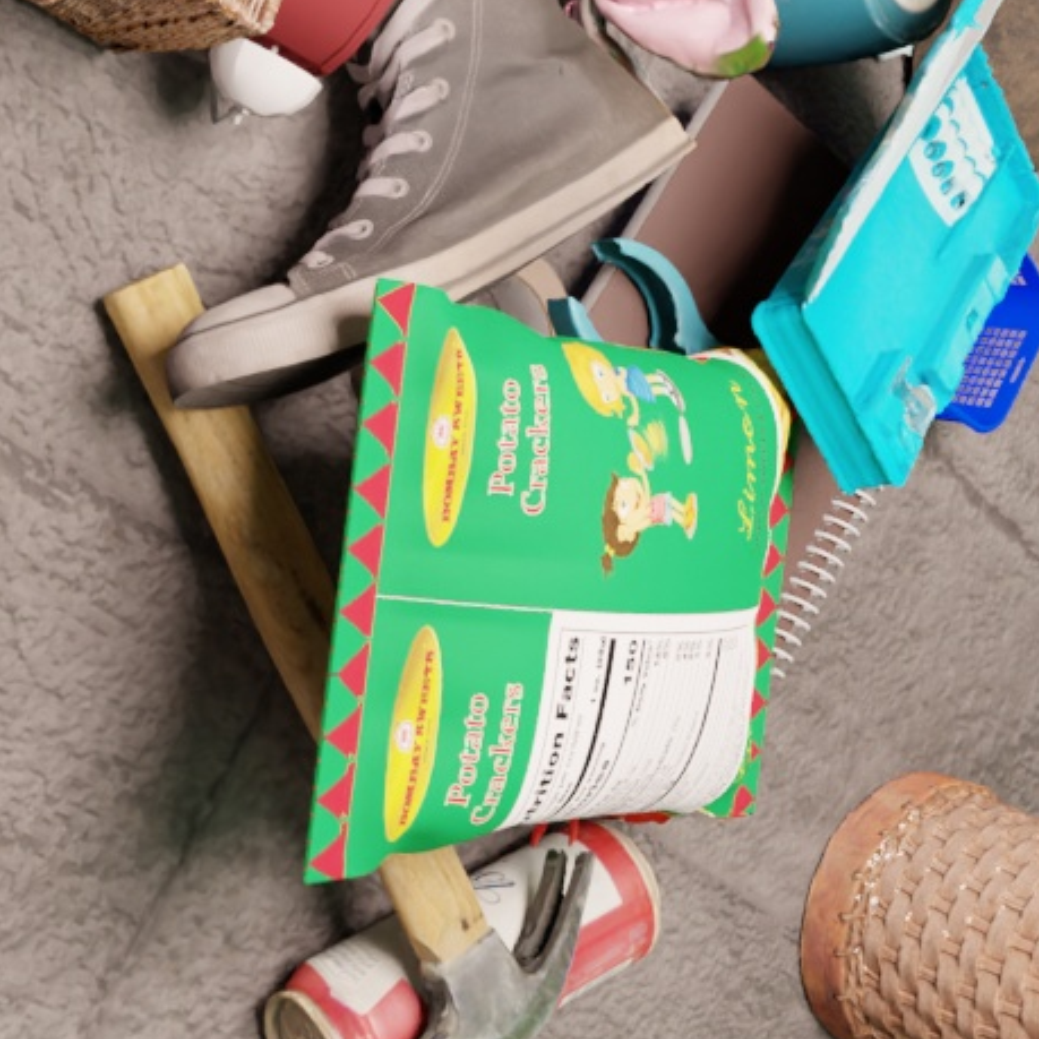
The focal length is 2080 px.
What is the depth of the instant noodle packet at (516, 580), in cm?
76.6
